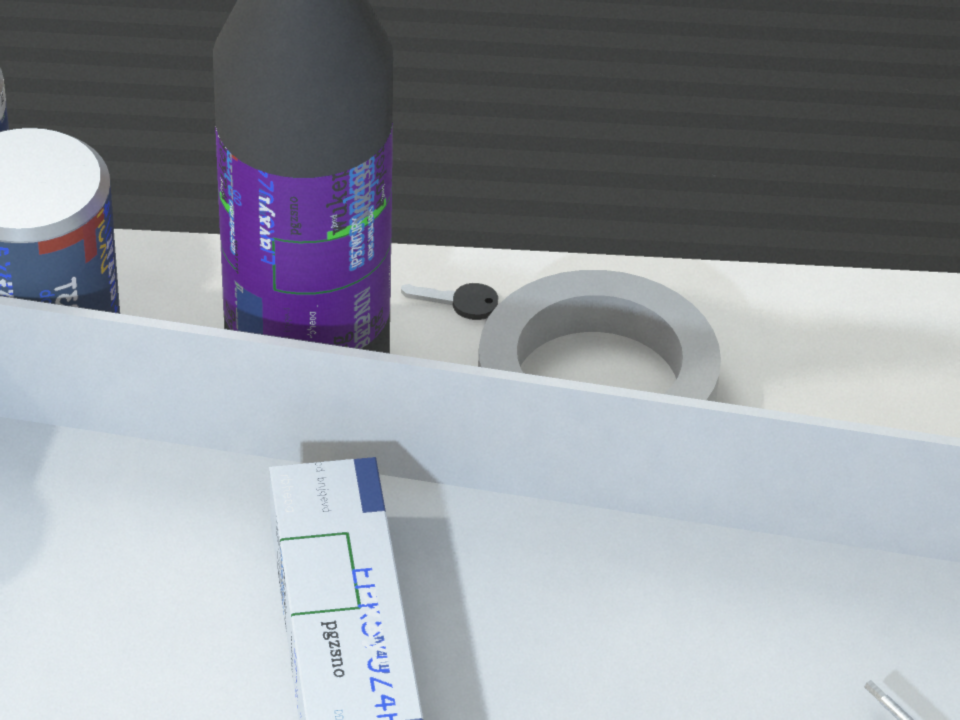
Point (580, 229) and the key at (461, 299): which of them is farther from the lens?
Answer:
Point (580, 229).
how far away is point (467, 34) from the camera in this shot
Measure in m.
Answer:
2.95 m.
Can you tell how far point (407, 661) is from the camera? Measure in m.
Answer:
1.24 m.
